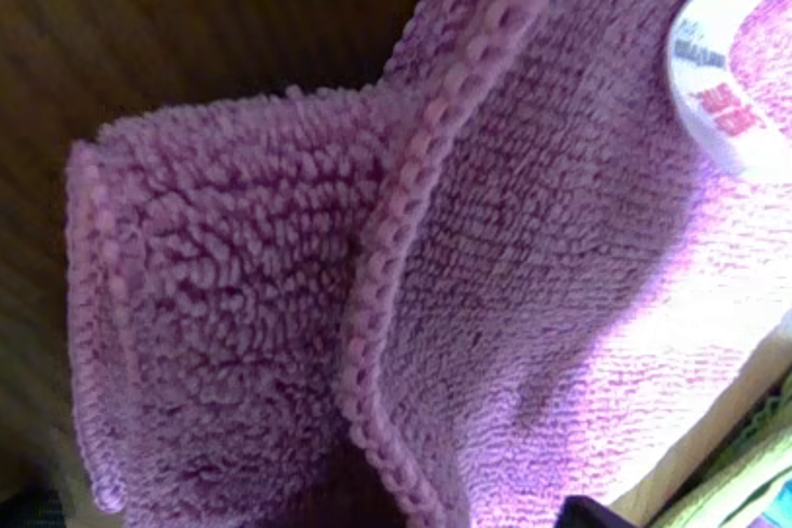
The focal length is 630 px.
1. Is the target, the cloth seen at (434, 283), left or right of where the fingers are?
Looks like right.
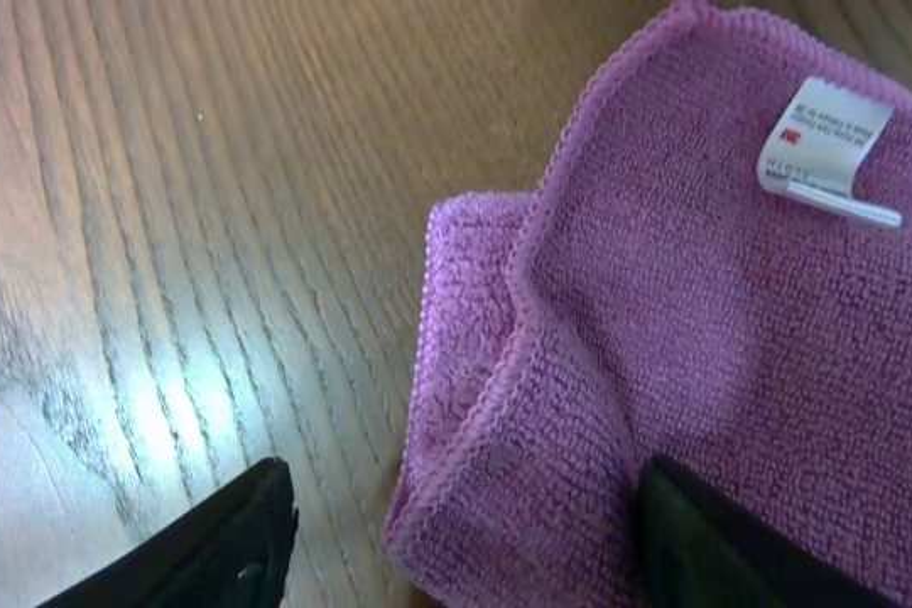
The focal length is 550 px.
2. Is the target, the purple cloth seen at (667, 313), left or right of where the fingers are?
Looks like right.
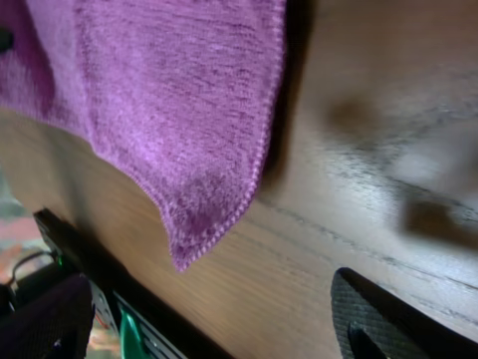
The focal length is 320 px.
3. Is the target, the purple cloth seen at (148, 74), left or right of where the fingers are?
Looks like left.
